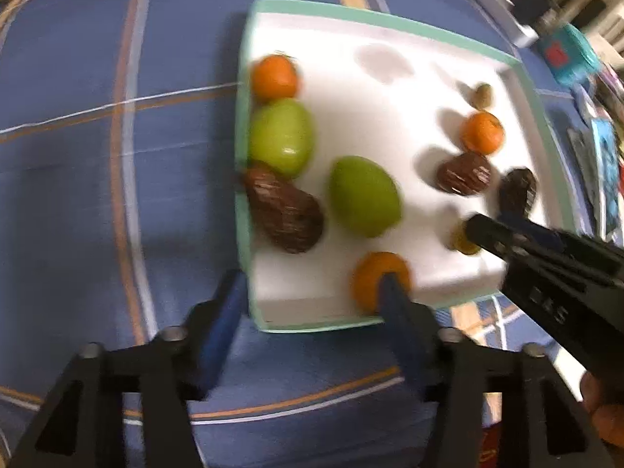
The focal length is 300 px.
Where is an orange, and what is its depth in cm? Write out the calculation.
Location: (367, 275)
Edges: (352, 295), (405, 262)
Size in the image = √((405 - 352)² + (295 - 262)²) = 62 px
Actual size ≈ 3.4 cm
Distance from the camera = focal length × actual size / size in the image = 300 × 3.4 / 62 = 16.5 cm
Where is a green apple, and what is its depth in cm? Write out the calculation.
Location: (280, 126)
Edges: (252, 120), (313, 149)
Size in the image = √((313 - 252)² + (149 - 120)²) = 68 px
Actual size ≈ 3.6 cm
Distance from the camera = focal length × actual size / size in the image = 300 × 3.6 / 68 = 15.9 cm
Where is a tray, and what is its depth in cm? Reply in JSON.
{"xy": [386, 82], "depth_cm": 21.9}
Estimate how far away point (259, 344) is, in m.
0.147
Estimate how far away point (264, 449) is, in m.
0.125
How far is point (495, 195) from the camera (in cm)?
21.1
